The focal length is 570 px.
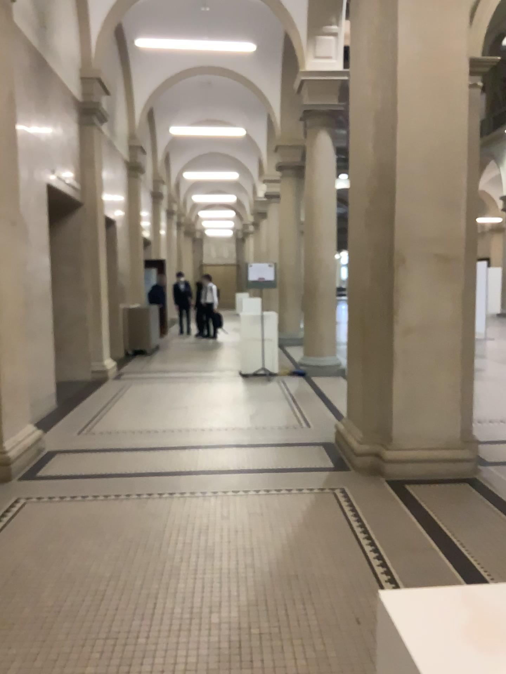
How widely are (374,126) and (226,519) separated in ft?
10.2

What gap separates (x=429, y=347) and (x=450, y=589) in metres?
3.57

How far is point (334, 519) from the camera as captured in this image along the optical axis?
363cm

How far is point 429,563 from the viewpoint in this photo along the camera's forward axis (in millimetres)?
3064

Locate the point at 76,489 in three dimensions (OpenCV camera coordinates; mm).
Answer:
(-1281, 1170, 4129)

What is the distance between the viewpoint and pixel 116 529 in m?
3.48

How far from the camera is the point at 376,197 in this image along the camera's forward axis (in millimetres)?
4477

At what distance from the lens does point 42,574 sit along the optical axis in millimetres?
2977

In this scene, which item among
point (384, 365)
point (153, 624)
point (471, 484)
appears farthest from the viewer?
point (384, 365)

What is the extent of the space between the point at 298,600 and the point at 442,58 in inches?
150

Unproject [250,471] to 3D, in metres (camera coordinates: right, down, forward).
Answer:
(-0.01, 1.13, 4.50)

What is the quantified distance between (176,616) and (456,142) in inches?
148

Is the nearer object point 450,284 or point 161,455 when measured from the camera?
point 450,284

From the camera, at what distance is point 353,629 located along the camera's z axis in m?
2.48

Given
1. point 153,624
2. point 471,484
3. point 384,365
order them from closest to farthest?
1. point 153,624
2. point 471,484
3. point 384,365

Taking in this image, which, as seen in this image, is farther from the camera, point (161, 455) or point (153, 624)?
point (161, 455)

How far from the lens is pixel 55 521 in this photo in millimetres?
3609

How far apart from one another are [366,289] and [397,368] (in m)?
0.69

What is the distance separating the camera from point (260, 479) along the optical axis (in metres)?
4.34

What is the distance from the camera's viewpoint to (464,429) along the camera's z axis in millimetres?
4551

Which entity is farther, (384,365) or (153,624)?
(384,365)

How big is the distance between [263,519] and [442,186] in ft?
9.06

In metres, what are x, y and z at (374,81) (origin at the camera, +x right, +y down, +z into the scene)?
(0.94, -1.92, 4.37)
